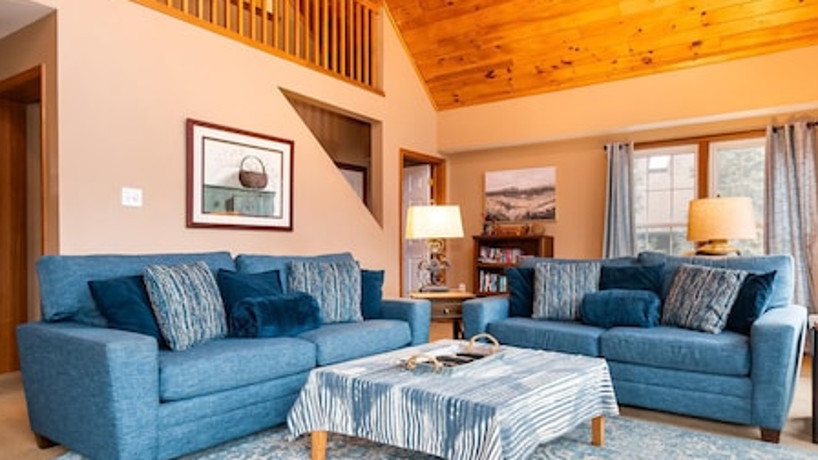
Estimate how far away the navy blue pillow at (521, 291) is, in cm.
385.9
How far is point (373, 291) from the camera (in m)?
3.81
